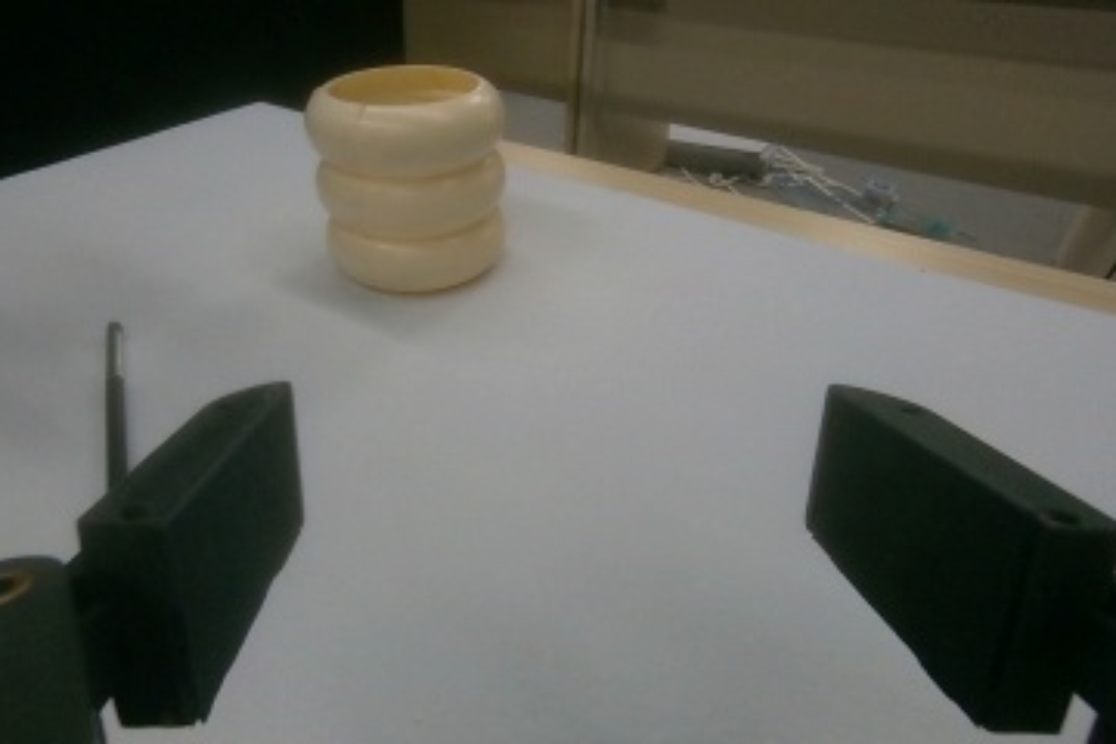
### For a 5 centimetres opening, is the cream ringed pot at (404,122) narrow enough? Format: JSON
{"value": false}

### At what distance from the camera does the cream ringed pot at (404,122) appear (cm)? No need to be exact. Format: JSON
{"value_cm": 31}

